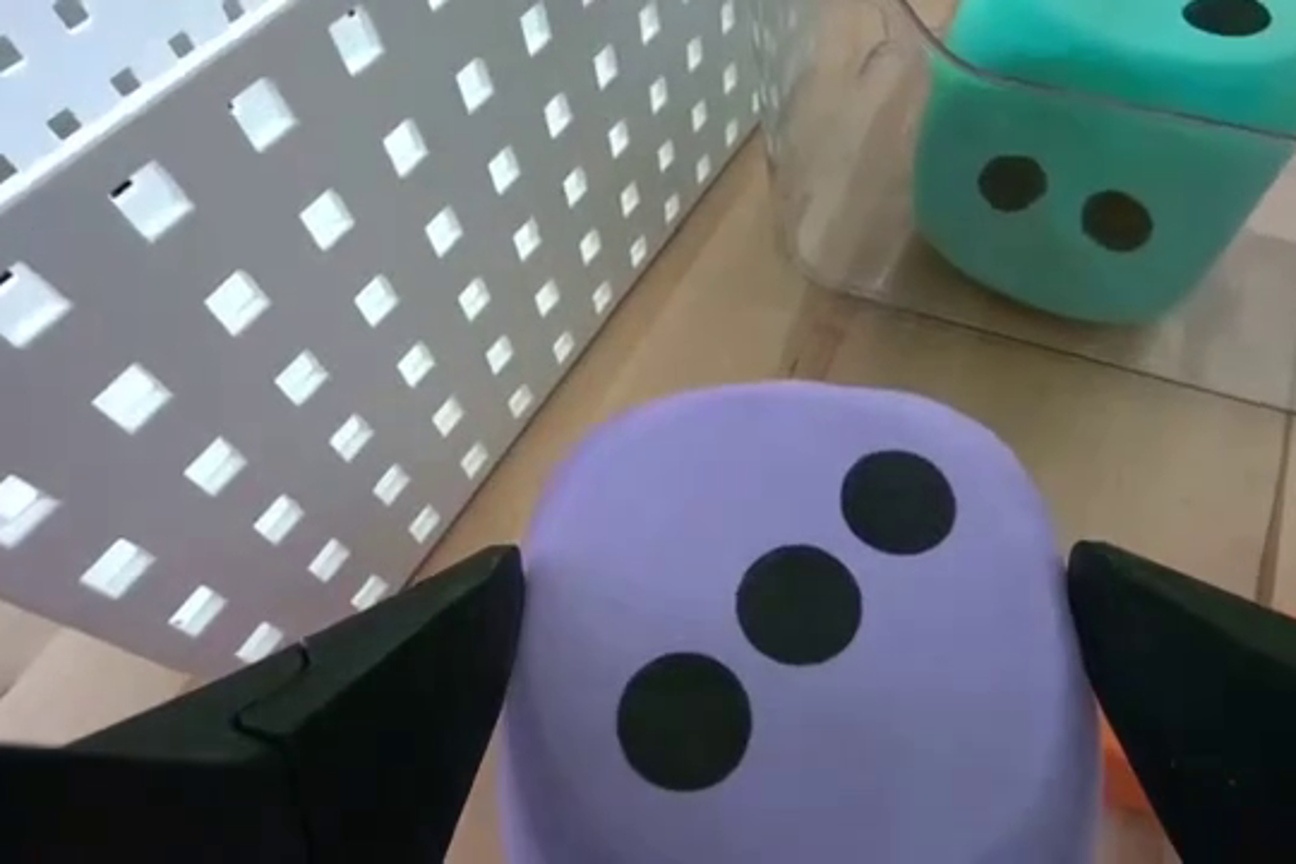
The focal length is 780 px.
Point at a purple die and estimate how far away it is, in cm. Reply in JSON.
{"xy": [793, 627], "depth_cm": 9.9}
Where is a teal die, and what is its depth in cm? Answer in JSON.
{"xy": [1129, 145], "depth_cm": 17.0}
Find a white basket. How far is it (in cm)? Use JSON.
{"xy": [315, 313], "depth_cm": 13.3}
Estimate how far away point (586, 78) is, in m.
0.177
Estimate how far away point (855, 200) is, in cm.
21.3
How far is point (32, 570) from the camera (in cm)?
10.6
